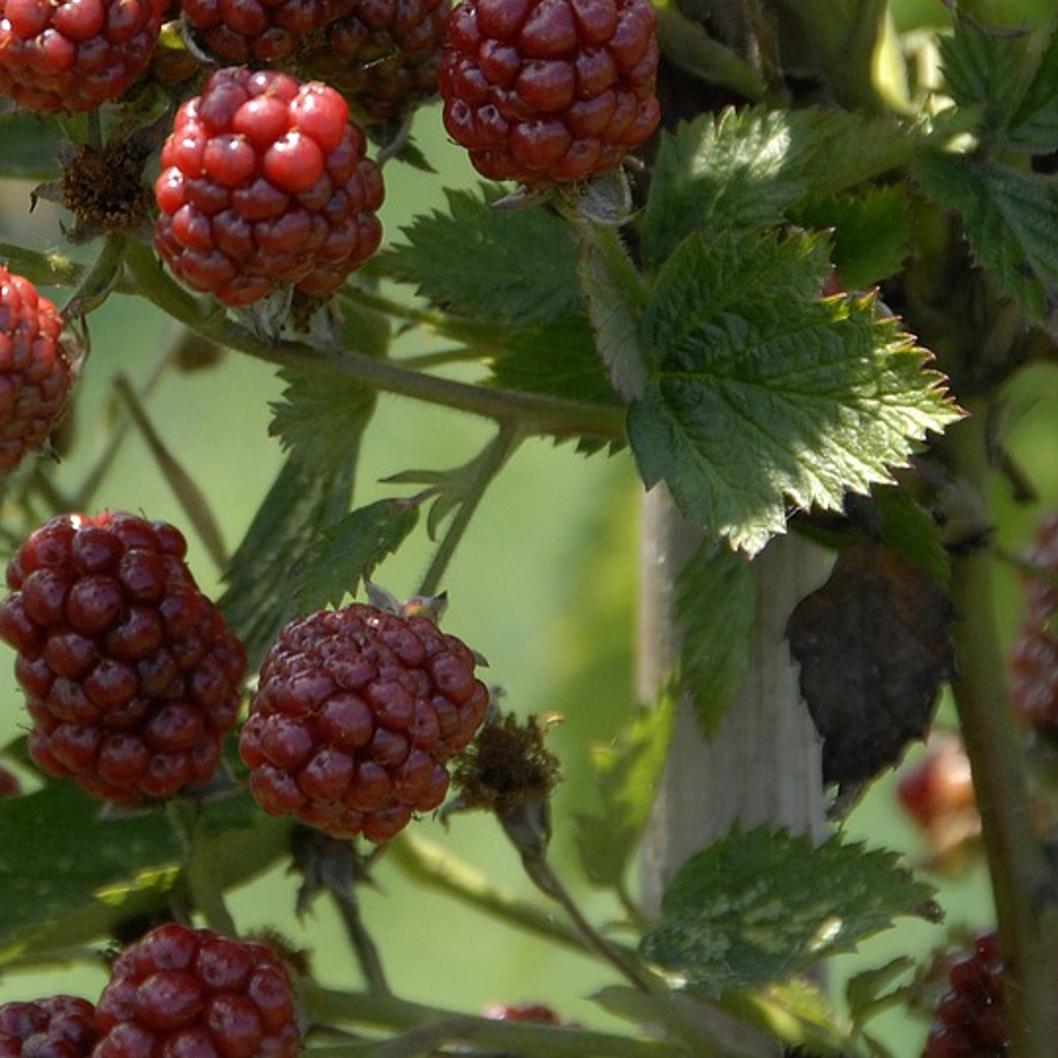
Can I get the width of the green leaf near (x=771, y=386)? Roughly 0.024 m.
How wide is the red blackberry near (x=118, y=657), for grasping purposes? Roughly 0.018 m.
